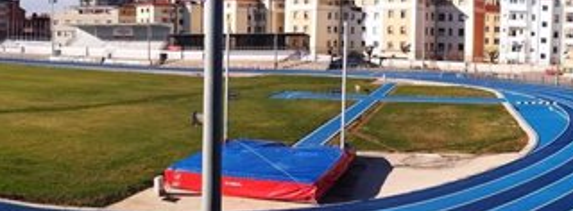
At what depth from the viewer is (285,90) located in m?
60.7

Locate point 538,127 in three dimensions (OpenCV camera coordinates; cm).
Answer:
(1255, 115, 4011)

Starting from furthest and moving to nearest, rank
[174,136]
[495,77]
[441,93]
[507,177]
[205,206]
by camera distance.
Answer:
[495,77] → [441,93] → [174,136] → [507,177] → [205,206]

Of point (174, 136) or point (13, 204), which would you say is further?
point (174, 136)

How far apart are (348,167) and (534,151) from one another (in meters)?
9.33

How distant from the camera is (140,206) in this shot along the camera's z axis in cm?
2128

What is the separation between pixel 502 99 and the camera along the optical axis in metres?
55.3

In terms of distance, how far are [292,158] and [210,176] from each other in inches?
799

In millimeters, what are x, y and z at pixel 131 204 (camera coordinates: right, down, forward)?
(-4609, 2978, 21419)

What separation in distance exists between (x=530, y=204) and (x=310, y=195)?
258 inches

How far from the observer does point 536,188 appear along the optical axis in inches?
1008

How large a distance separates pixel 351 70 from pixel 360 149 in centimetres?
4946

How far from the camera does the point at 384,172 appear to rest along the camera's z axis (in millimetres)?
28114

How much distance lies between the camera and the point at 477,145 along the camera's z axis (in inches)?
1376

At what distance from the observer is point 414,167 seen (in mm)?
29281

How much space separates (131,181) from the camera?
24281mm

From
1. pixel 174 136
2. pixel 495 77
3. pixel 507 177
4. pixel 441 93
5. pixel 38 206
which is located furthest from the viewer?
pixel 495 77

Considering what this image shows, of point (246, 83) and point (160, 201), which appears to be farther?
point (246, 83)

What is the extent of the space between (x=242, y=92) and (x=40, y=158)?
3186cm

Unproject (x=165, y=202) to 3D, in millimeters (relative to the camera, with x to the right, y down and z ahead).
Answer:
(-3649, 2961, 21863)

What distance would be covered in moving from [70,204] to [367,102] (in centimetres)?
3258

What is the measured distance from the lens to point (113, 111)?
44399mm
